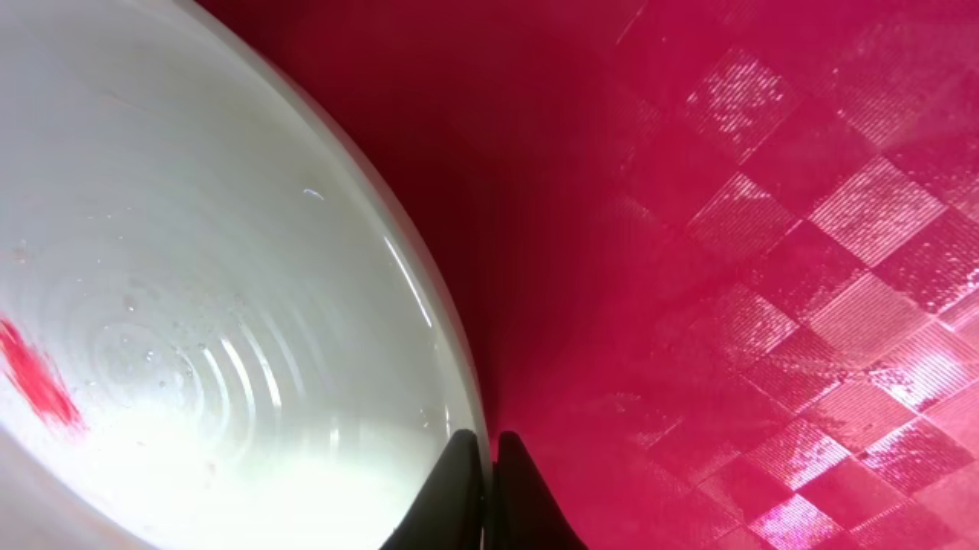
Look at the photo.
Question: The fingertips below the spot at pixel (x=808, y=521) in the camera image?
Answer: No.

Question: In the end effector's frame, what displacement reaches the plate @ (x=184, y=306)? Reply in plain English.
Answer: Looks like 6.6 cm to the left, 1.9 cm up and 2.3 cm forward.

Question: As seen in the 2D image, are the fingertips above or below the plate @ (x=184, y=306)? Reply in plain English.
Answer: In the 2D image, the fingertips are below the plate @ (x=184, y=306).

